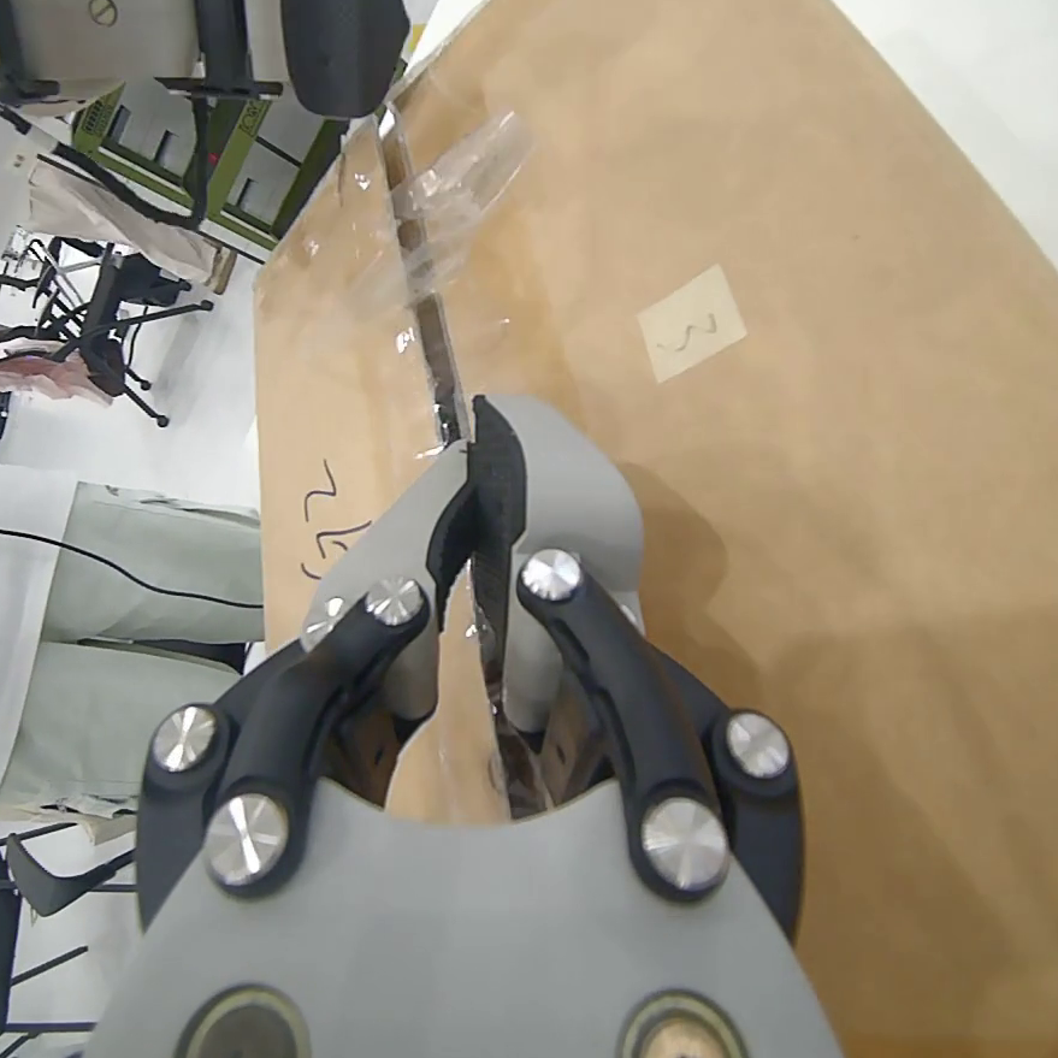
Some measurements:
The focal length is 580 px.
Let's figure out how wide the small paper label is.

2.0 cm

Estimate depth: the small paper label.

11.9 cm

Range to the cardboard box at [928, 535]?

8.4 cm

